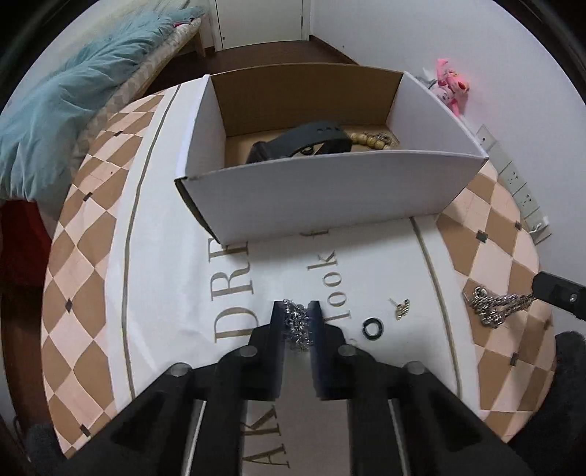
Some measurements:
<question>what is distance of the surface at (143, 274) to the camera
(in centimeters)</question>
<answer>13.7 centimeters</answer>
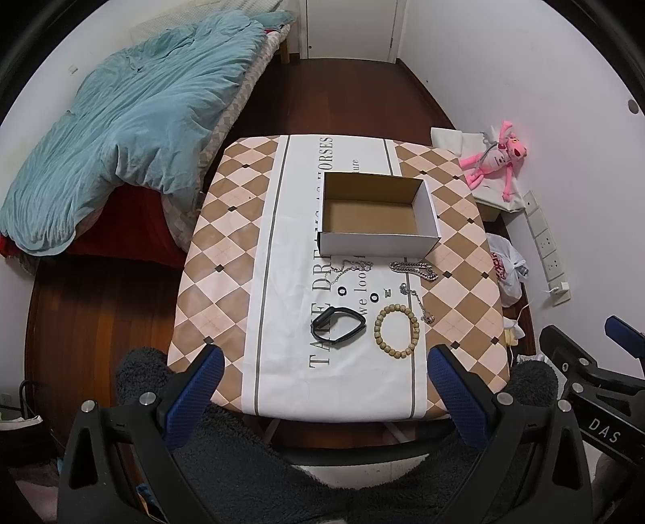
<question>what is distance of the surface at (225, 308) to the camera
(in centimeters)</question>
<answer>36.1 centimeters</answer>
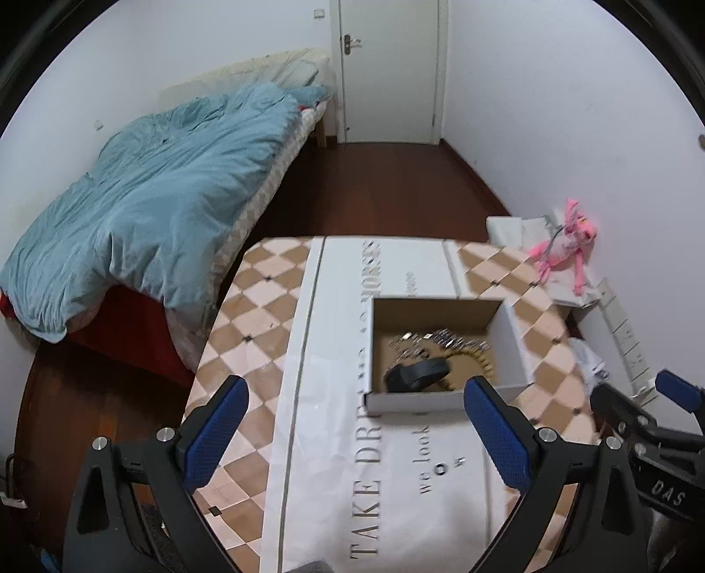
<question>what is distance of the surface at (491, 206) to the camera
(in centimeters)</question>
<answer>142.4 centimeters</answer>
